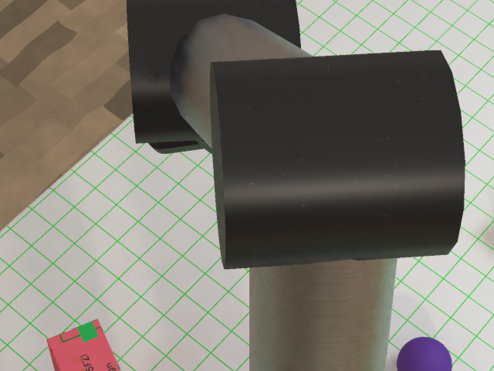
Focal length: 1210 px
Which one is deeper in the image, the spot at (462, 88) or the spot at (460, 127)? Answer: the spot at (462, 88)
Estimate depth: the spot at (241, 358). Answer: 96.6 cm
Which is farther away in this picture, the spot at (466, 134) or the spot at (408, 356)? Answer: the spot at (466, 134)
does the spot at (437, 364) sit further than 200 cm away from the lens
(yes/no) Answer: no
